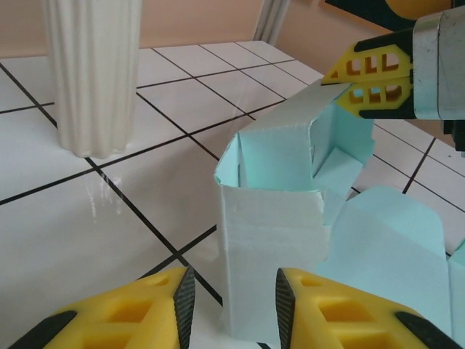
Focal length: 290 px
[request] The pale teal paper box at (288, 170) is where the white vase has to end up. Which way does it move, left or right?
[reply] right
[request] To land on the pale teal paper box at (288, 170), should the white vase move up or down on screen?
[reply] down
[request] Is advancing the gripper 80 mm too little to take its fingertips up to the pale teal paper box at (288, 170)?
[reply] no
